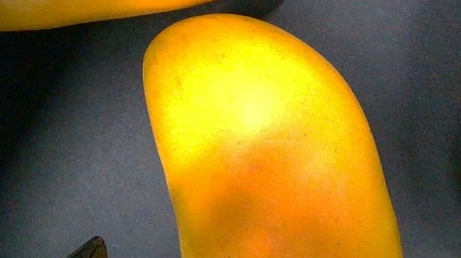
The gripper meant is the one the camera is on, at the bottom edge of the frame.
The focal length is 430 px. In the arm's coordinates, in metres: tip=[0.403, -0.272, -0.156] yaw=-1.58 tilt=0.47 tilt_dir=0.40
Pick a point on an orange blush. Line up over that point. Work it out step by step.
Orange blush: at (275, 203)
Spot straight below the gripper: (283, 250)
Gap right in the picture ≈ -0.002 m
Gap up in the picture ≈ 0.011 m
Picture right, in the arm's axes = (cos(yaw), sin(yaw)) = (cos(-1.58), sin(-1.58)) = (-0.009, -1.000)
Picture up, in the arm's axes = (-sin(yaw), cos(yaw)) = (1.000, -0.009)
Move = gap right × picture right + gap up × picture up = -0.002 × (-0.009, -1.000) + 0.011 × (1.000, -0.009) = (0.011, 0.002) m
Goal = tip + move = (0.403, -0.272) + (0.011, 0.002) = (0.414, -0.270) m
Length of the move = √(0.011² + 0.002²) = 0.011 m
Lined up before moving (within 0.02 m)? 0.011 < 0.02, so yes
